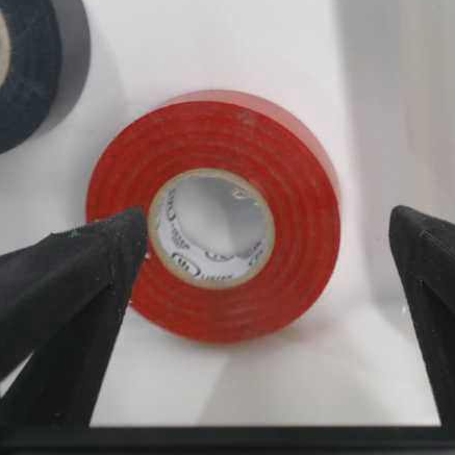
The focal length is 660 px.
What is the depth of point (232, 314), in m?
0.194
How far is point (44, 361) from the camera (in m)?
0.132
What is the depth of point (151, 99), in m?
0.197
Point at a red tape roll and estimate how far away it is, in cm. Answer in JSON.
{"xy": [216, 132], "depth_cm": 17.8}
